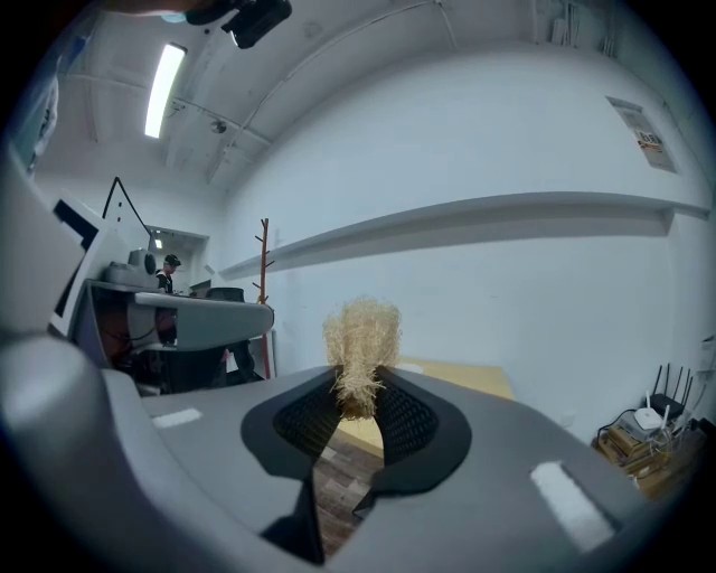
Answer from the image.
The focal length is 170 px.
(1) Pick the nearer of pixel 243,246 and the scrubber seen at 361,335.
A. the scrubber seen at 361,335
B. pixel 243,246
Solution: A
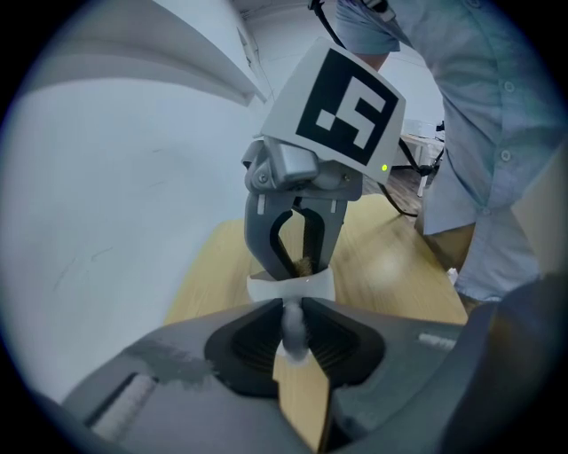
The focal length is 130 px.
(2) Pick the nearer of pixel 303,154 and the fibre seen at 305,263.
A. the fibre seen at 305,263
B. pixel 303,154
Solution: B
